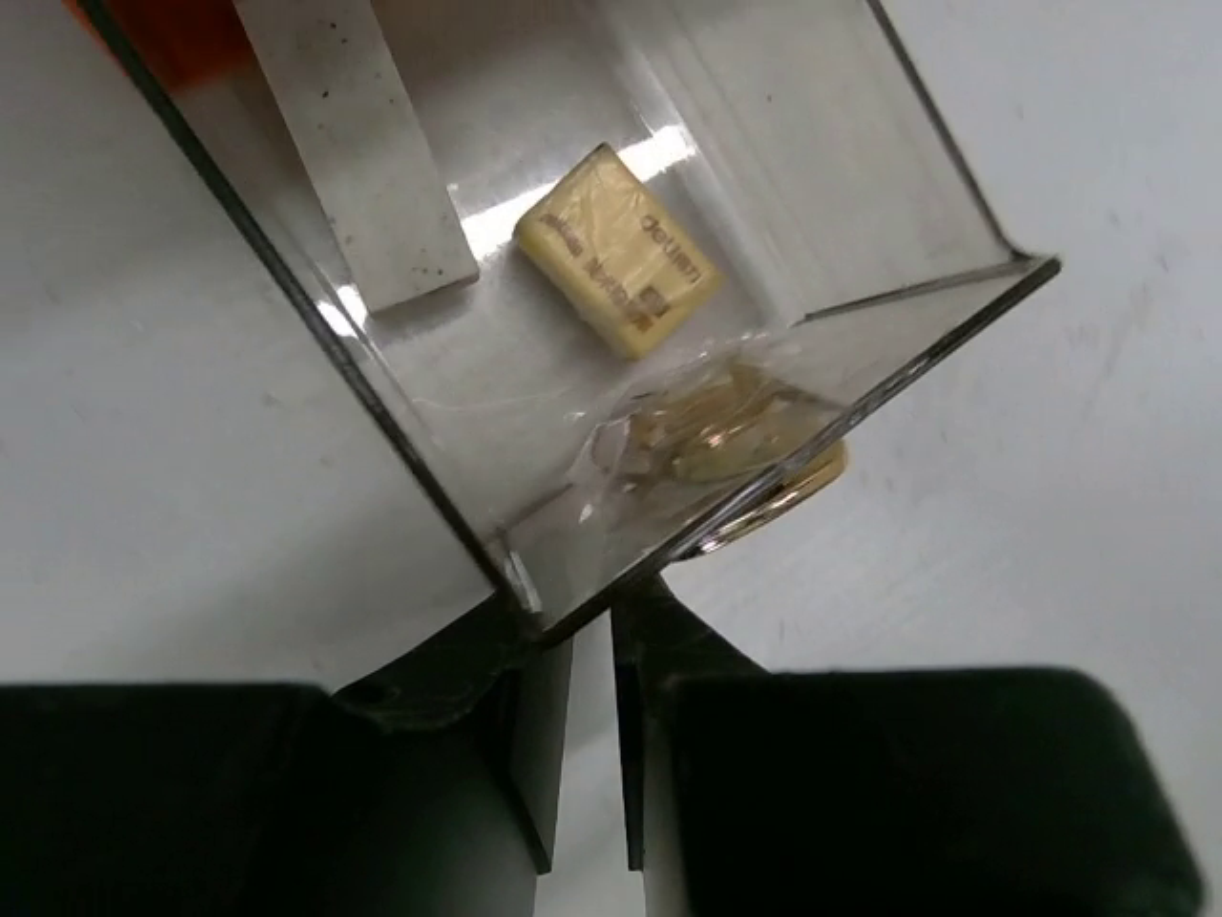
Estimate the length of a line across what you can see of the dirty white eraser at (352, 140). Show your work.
Physical span ~ 2.0 cm
Endpoints: (302, 161), (415, 115)
Apparent span = sqrt((415 - 302)**2 + (161 - 115)**2) = 122 px
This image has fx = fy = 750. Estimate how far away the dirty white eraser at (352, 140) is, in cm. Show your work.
Distance from the camera = focal length * physical span / apparent span = 750 * 2.0 / 122 = 12.3 cm
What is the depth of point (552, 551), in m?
0.132
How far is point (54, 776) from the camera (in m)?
0.031
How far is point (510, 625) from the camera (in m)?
0.095
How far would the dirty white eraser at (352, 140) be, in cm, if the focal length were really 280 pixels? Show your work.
Distance from the camera = focal length * physical span / apparent span = 280 * 2.0 / 122 = 4.6 cm
